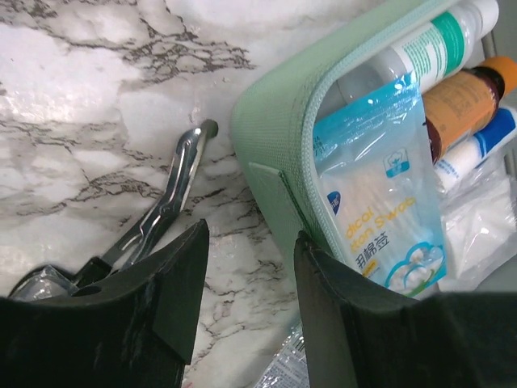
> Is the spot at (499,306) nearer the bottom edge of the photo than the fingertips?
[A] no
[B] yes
[B] yes
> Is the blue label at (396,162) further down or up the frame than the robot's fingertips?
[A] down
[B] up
[B] up
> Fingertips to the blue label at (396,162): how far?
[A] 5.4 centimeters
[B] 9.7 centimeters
[B] 9.7 centimeters
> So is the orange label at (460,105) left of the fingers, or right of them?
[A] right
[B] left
[A] right
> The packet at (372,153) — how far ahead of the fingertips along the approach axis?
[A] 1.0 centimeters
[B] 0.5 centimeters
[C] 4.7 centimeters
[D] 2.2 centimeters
[C] 4.7 centimeters
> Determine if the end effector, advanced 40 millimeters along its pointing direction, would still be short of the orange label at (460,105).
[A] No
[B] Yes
[B] Yes
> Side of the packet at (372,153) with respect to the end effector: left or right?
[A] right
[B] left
[A] right
